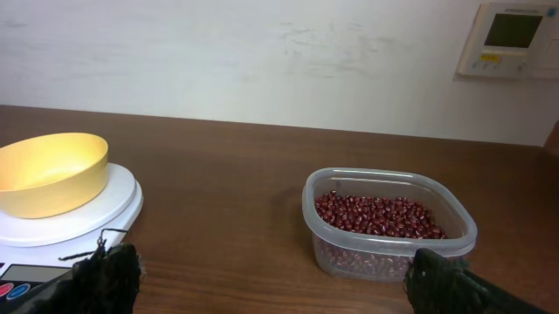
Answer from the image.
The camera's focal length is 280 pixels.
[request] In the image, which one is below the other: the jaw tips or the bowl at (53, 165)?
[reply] the jaw tips
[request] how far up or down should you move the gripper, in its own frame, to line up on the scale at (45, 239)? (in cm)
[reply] down by 11.5 centimetres
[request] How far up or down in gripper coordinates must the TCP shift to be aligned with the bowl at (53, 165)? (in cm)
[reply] down by 8.4 centimetres
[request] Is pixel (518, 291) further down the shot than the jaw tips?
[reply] yes
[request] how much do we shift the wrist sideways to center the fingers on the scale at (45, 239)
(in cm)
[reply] left by 22.5 centimetres
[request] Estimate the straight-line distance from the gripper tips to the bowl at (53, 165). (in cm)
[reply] approximately 37.8 centimetres
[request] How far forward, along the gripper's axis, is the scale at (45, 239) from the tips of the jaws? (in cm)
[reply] approximately 14.0 centimetres
